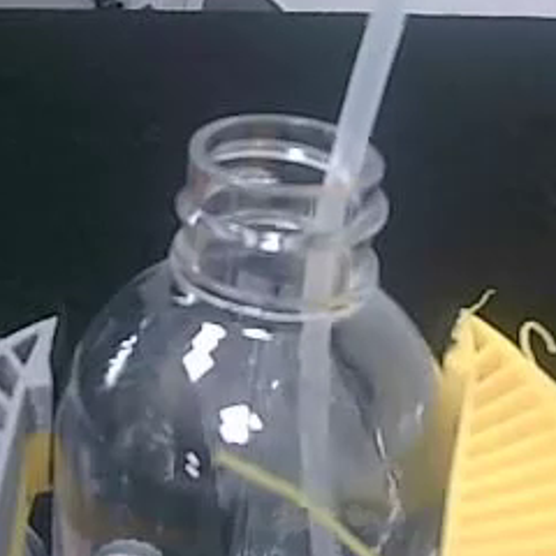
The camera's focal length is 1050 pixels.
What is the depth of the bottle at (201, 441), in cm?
11.2
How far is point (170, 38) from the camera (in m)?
0.565
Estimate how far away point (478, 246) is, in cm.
44.6
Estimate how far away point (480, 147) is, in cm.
53.0
